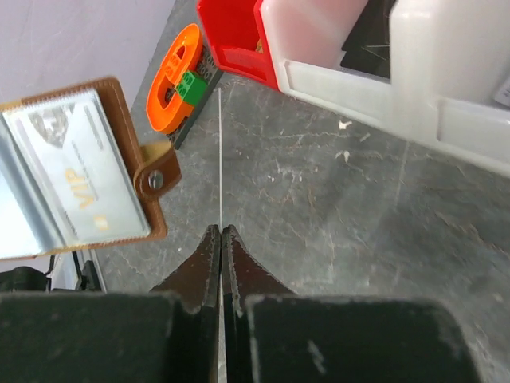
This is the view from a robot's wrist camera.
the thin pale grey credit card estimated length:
0.089m.
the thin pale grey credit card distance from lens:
0.190m.
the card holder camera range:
0.191m.
